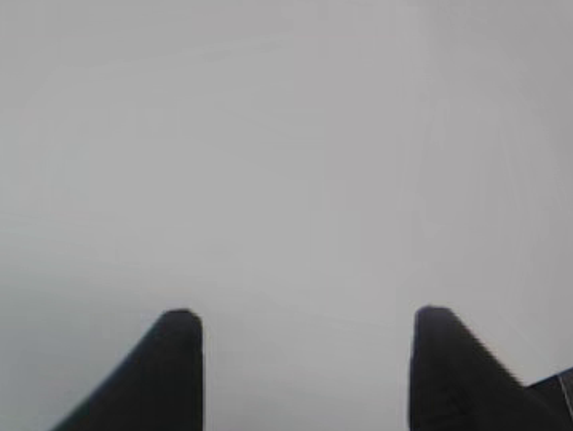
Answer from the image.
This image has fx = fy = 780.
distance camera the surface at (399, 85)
~348 millimetres.
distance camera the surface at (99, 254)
~314 millimetres.
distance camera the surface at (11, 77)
~312 millimetres.
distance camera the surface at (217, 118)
~329 millimetres.
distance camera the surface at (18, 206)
~309 millimetres.
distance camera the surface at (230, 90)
~331 millimetres.
